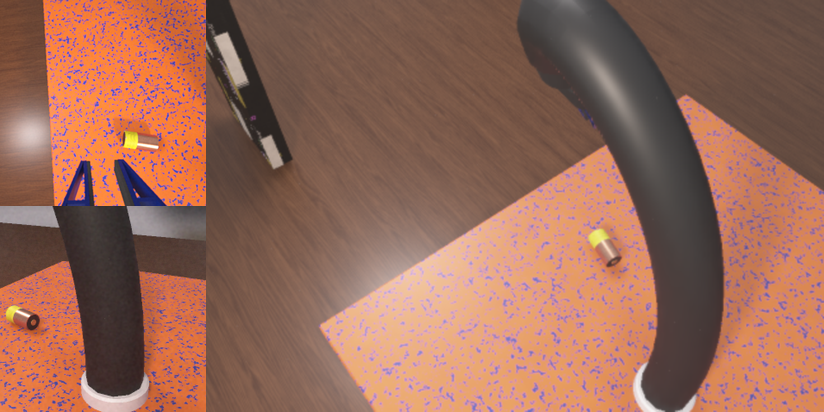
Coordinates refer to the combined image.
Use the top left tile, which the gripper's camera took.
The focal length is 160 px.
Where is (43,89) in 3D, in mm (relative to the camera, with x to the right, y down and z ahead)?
(-392, -93, 991)

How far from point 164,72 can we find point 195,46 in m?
0.099

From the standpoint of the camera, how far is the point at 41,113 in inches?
37.62

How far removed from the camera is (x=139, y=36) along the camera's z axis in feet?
1.304

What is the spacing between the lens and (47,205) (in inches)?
33.29

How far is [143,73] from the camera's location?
37.7cm

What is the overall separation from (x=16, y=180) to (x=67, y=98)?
0.810 meters

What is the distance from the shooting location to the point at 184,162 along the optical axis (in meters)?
0.340

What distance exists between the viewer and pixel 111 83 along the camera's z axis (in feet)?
1.205

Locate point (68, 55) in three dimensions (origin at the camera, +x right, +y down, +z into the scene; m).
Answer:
(-0.084, -0.118, 0.377)

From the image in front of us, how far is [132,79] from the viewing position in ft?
1.221

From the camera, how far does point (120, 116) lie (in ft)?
1.153

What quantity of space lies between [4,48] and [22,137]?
648 mm
